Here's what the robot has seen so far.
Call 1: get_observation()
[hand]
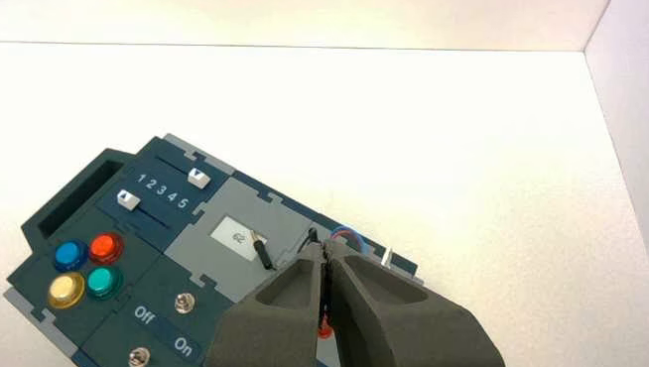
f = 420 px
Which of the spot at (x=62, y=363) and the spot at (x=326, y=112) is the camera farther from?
The spot at (x=326, y=112) is further away.
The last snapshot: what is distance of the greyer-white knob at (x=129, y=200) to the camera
Depth: 15.5 inches.
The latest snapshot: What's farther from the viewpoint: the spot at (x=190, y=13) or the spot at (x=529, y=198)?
It would be the spot at (x=190, y=13).
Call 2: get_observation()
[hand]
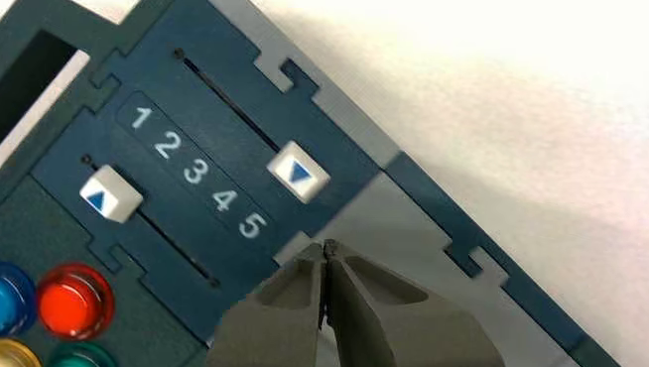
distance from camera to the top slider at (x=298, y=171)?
I'd estimate 5.7 inches.
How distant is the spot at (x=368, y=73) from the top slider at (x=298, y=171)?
It's about 4.6 inches.
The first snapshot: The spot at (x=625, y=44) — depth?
The spot at (x=625, y=44) sits about 20.0 inches away.
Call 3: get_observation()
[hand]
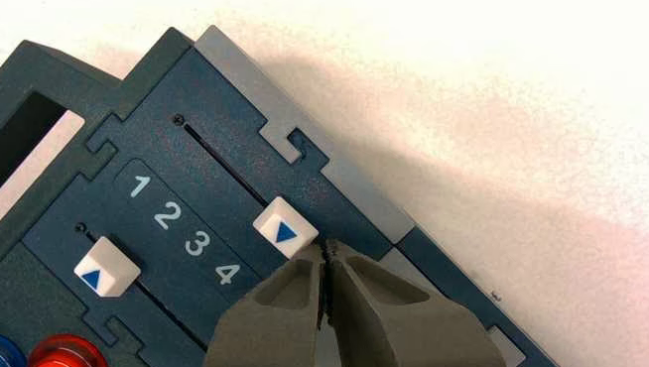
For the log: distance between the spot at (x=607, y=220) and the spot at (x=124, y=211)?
My estimate is 9.5 inches.
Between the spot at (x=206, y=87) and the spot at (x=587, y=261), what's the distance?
approx 8.7 inches
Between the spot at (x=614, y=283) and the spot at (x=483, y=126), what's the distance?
Roughly 4.5 inches.
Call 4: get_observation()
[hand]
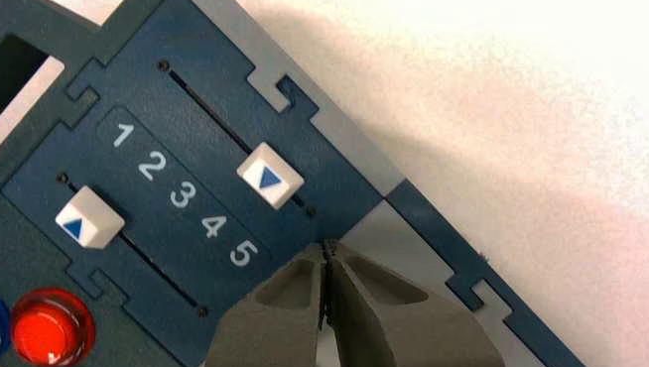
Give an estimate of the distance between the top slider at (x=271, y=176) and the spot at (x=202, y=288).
Best guess: 2.1 inches.
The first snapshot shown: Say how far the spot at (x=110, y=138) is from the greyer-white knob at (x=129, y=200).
I get 8.9 inches.
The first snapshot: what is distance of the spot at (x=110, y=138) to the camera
22.5 inches from the camera.
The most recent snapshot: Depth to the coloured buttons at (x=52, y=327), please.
5.8 inches.
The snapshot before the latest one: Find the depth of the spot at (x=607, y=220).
The depth is 9.3 inches.
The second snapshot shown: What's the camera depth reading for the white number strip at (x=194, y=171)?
Approximately 6.3 inches.
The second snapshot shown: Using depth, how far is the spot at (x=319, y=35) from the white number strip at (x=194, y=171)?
4.8 inches
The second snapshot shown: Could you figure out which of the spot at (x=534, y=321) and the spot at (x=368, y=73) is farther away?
I'd go with the spot at (x=368, y=73).
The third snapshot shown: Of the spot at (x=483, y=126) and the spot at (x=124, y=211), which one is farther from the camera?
The spot at (x=483, y=126) lies farther out.
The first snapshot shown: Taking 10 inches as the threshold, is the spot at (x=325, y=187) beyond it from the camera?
yes
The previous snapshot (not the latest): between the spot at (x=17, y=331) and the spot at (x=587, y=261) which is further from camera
The spot at (x=587, y=261) is further.
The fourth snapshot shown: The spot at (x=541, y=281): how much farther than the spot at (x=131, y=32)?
by 4.2 inches
